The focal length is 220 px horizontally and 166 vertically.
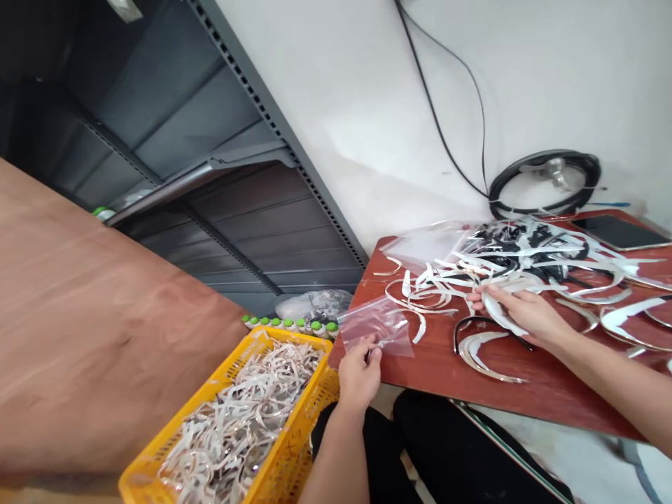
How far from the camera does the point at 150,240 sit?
174.2 centimetres

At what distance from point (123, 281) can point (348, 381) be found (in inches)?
36.95

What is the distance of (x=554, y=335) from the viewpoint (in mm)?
296

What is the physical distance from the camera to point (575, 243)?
492 mm

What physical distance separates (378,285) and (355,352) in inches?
9.88

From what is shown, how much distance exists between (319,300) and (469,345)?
84.4 cm

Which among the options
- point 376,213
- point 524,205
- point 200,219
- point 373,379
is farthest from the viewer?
point 200,219

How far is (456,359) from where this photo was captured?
37.7 centimetres

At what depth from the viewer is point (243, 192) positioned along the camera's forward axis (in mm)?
821

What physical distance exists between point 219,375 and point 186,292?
46.7 cm

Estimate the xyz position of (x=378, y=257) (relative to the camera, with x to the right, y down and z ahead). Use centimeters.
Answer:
(13.8, 2.4, 72.3)

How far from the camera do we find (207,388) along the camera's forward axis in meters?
0.788

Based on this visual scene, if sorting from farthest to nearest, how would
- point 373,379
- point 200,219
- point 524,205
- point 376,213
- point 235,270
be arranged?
point 235,270 → point 200,219 → point 376,213 → point 524,205 → point 373,379

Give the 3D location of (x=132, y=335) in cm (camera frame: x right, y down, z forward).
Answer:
(-77.5, 42.4, 81.5)

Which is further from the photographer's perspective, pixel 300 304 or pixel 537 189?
pixel 300 304

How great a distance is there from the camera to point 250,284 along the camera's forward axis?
1.400 metres

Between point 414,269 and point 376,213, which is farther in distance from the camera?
point 376,213

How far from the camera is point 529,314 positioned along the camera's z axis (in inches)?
12.52

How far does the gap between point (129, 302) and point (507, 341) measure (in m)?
1.154

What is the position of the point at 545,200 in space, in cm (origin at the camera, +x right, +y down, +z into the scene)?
(54.2, -17.8, 59.3)

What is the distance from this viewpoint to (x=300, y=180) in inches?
26.98

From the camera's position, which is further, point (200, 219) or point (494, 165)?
point (200, 219)

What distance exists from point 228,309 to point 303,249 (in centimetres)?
60.1
